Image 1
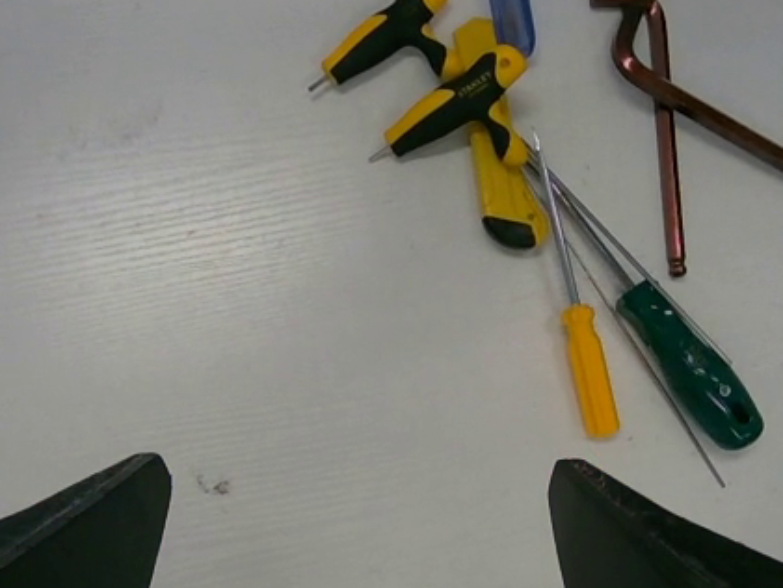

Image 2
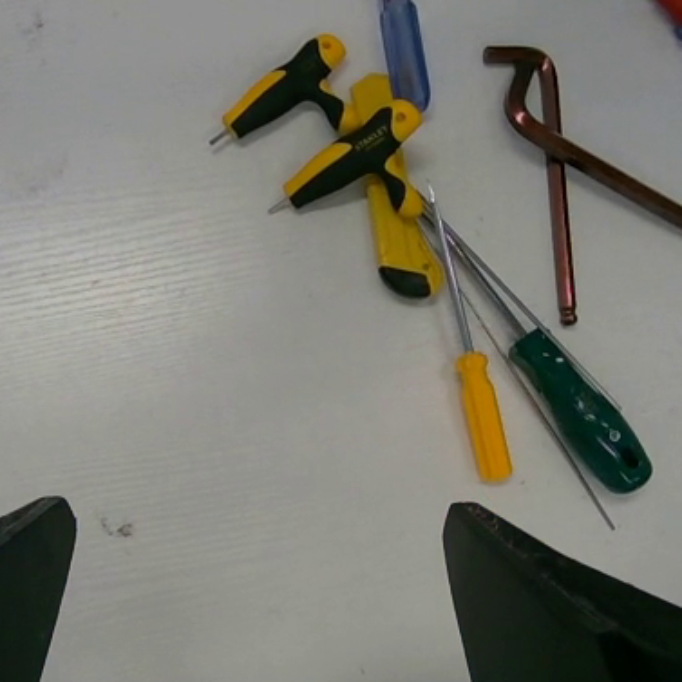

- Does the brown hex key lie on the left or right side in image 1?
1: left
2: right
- 2
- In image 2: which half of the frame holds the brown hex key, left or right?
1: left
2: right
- 2
